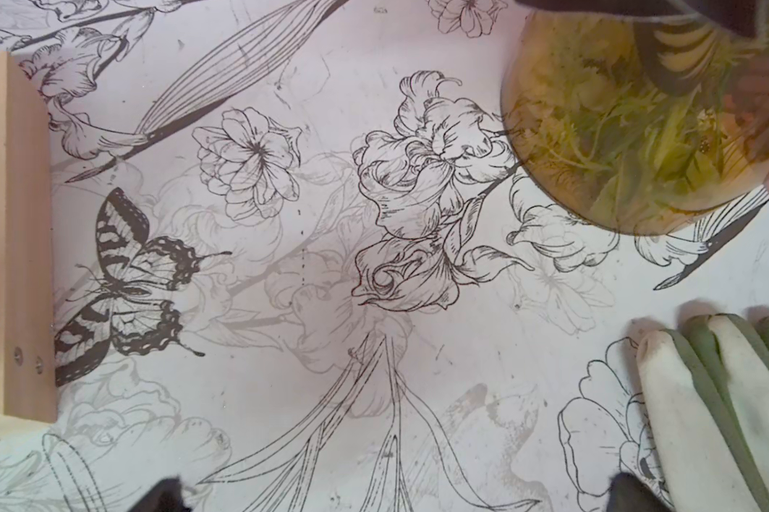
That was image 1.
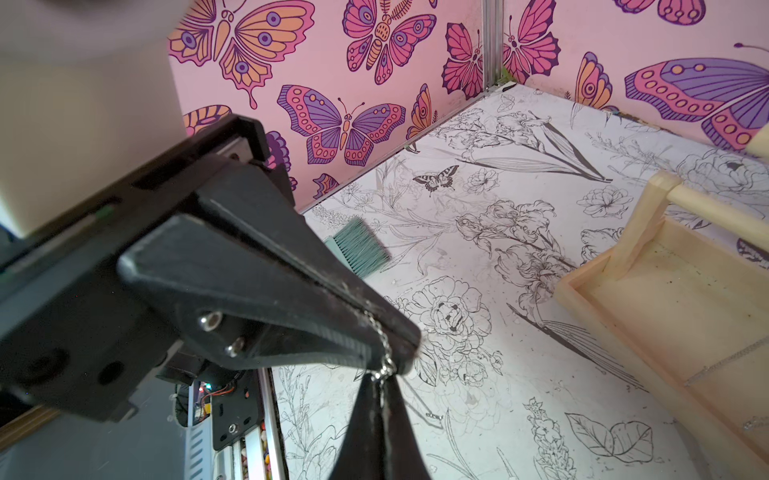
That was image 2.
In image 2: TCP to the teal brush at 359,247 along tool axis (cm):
35.5
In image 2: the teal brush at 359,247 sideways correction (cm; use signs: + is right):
-3.4
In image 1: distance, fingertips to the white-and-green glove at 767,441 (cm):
21.6
